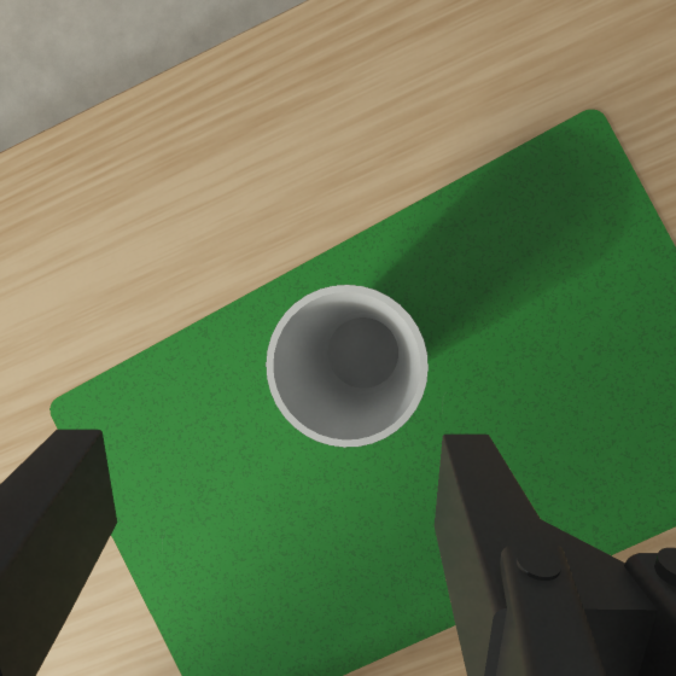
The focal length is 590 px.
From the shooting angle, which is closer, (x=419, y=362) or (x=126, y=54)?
(x=419, y=362)

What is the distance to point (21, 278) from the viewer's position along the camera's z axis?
0.380 m

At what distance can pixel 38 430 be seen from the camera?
1.252ft

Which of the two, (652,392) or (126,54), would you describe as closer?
(652,392)

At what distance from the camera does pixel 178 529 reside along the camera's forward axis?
1.217ft

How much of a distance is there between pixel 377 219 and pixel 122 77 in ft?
3.393

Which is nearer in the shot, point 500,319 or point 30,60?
point 500,319

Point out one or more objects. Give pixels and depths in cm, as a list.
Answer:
- cup (347,366): 35.1 cm

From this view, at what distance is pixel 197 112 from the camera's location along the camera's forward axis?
0.363 m

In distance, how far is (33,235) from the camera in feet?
1.240

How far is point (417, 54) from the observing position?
1.138 feet

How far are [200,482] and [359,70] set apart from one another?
270 mm

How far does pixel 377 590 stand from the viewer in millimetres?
358

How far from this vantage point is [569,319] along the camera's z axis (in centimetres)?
34.0

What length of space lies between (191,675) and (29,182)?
331 mm

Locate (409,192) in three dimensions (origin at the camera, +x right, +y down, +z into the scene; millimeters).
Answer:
(43, -87, 350)

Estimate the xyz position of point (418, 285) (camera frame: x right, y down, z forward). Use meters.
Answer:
(0.048, -0.031, 0.349)

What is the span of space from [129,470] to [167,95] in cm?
23.6
